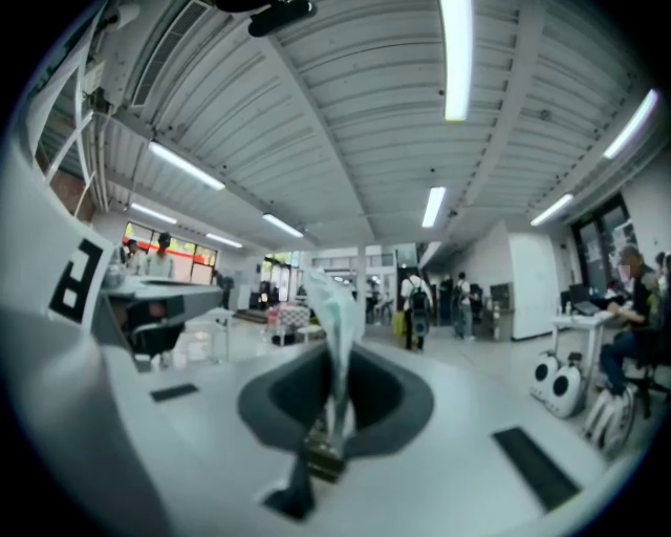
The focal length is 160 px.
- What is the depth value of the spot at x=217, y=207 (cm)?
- about 299.2 centimetres
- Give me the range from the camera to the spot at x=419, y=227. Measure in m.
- about 3.844 metres
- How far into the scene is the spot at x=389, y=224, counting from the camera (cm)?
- about 384.2 centimetres
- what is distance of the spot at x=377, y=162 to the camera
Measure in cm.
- about 196.7 centimetres
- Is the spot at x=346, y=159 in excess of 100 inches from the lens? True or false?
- false
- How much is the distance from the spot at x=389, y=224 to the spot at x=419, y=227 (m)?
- about 0.851 metres
